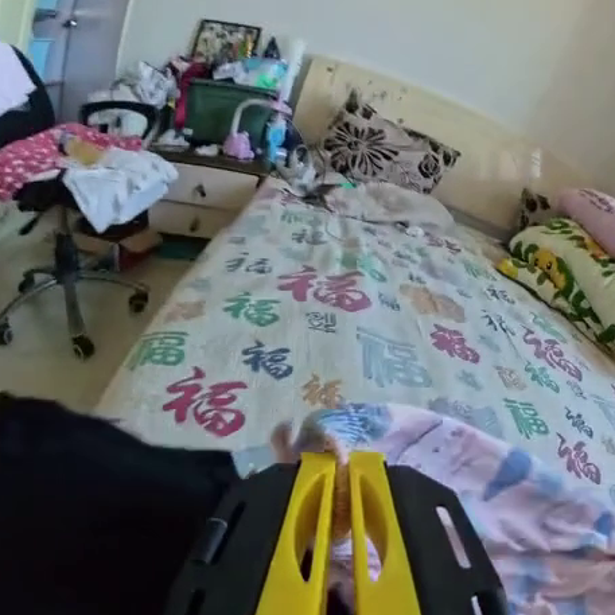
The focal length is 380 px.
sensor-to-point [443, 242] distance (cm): 148.7
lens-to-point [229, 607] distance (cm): 5.7
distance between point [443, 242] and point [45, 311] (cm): 155.5
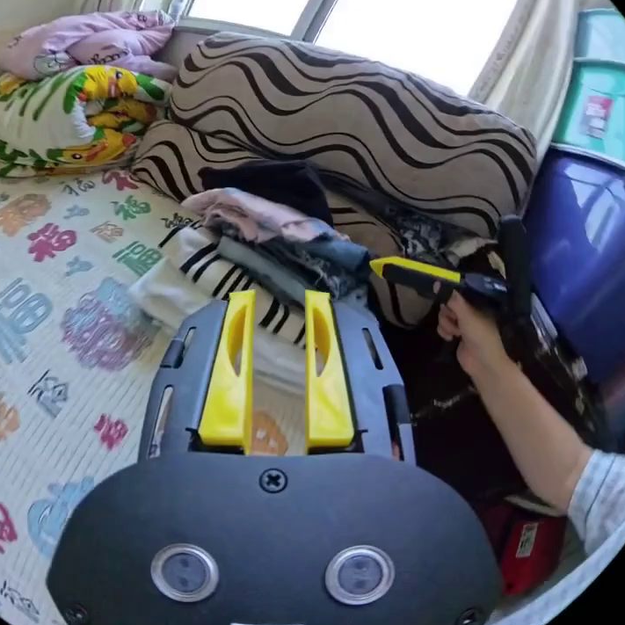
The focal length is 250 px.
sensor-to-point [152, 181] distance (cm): 57.1
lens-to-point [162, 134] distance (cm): 51.9
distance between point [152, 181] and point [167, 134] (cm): 15.4
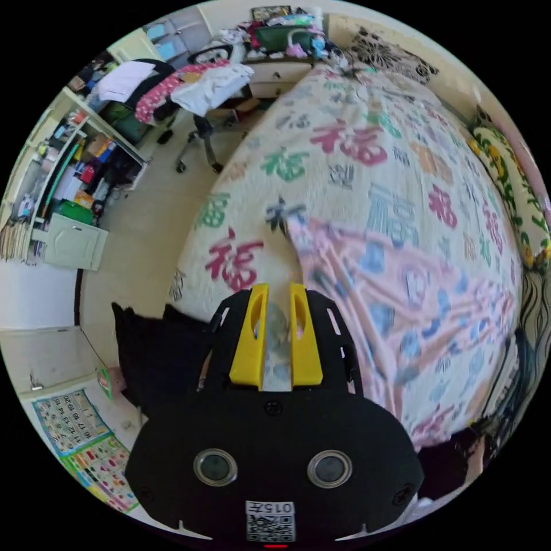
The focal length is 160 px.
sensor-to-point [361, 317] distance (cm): 26.3
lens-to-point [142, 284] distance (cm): 88.1
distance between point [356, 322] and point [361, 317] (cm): 1.3
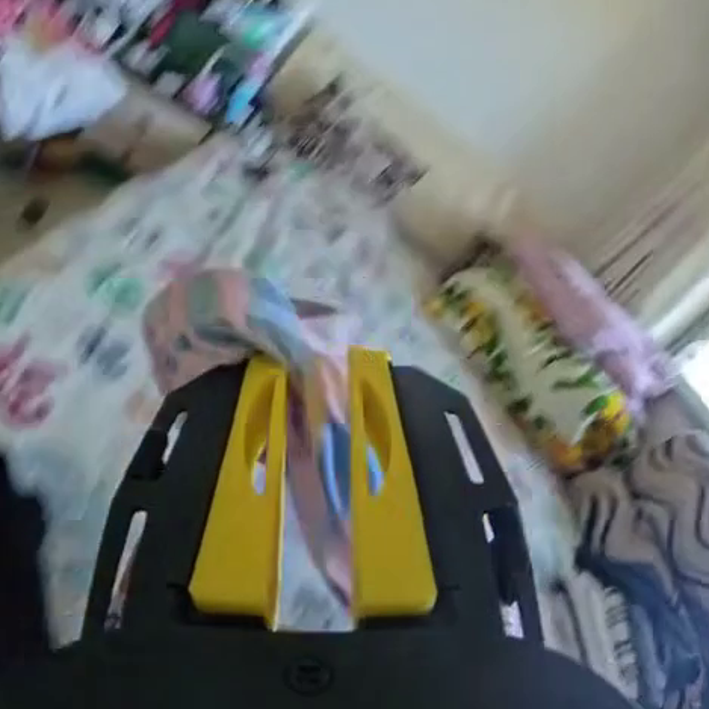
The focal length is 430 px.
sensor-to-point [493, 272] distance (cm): 176.2
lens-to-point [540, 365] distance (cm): 138.1
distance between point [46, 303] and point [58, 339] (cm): 6.7
